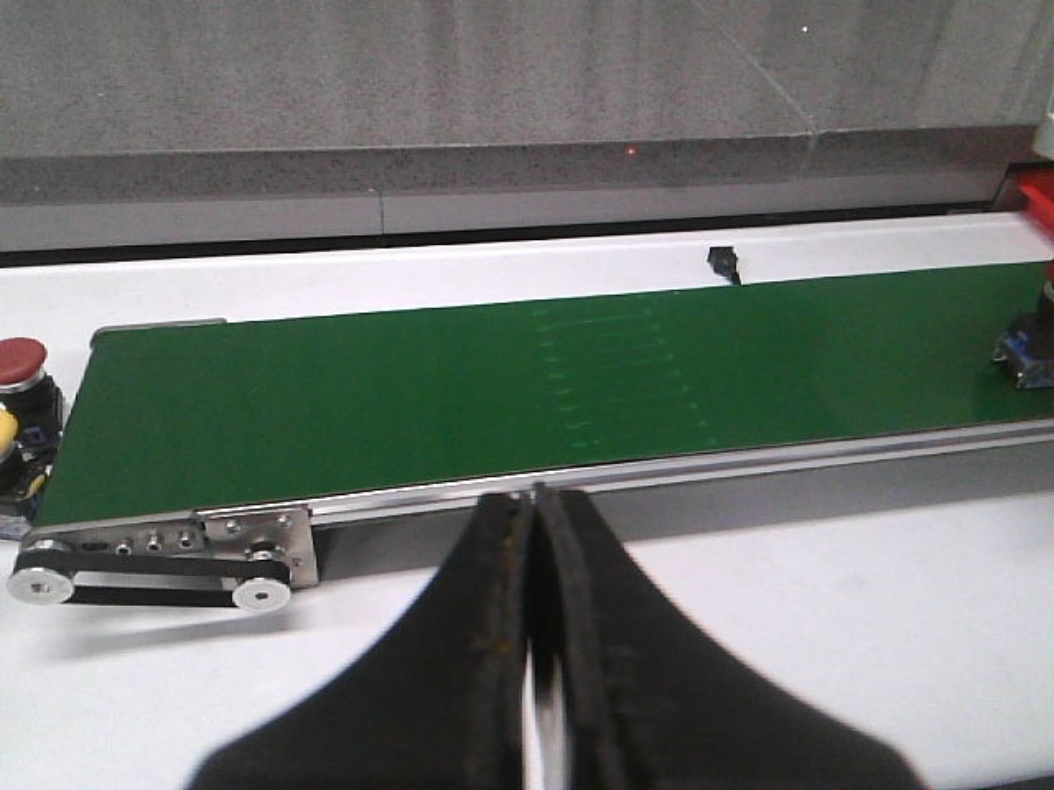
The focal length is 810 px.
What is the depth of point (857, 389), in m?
0.478
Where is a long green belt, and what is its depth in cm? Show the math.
Location: (218, 415)
Edges: (68, 429), (997, 334)
Apparent size = sqrt((997 - 68)**2 + (429 - 334)**2) = 934 px
True size ~ 55.2 cm
Depth = focal length * true size / apparent size = 810 * 55.2 / 934 = 47.9 cm
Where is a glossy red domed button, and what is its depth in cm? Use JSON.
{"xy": [23, 354], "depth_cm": 47.1}
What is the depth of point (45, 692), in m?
0.396
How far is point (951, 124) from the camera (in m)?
0.701
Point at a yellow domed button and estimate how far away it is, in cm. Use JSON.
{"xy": [9, 427], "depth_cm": 42.9}
